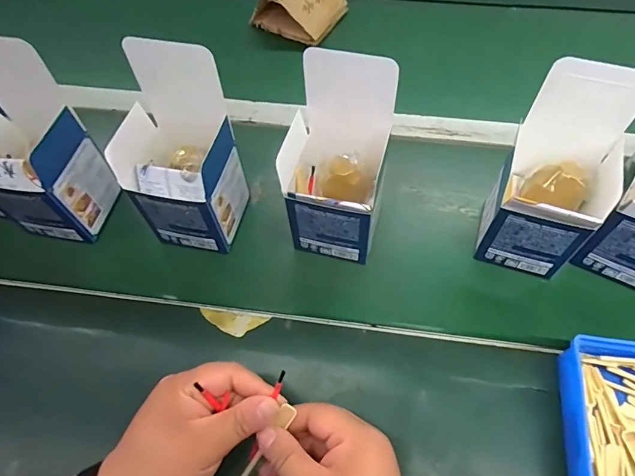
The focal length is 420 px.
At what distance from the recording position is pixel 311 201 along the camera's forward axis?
384 millimetres

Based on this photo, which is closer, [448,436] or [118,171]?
[448,436]

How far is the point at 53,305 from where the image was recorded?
1.398 ft

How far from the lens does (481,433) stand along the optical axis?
0.35 m

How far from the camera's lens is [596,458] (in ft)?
1.05

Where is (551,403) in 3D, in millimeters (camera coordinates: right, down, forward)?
(206, 146, 356)

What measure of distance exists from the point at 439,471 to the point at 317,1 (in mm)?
627

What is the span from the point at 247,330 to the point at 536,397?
27.3 cm

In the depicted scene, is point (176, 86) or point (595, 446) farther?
point (176, 86)

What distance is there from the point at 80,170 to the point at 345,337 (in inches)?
12.27

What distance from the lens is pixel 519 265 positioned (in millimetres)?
426

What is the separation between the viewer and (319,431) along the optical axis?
0.957 ft

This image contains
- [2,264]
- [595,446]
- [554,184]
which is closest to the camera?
[595,446]

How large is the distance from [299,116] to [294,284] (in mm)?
172

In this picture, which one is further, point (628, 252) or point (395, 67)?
point (628, 252)

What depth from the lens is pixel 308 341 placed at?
15.86 inches

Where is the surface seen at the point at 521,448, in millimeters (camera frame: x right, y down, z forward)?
(172, 177, 341)

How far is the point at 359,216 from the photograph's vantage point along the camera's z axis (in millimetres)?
384

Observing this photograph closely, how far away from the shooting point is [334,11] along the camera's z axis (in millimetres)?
655

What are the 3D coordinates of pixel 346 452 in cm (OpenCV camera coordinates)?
(2.0, 14.3, 27.4)

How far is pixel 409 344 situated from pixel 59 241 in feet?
1.31

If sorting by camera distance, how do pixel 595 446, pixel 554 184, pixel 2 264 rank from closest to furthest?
1. pixel 595 446
2. pixel 554 184
3. pixel 2 264

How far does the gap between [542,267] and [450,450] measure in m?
0.20
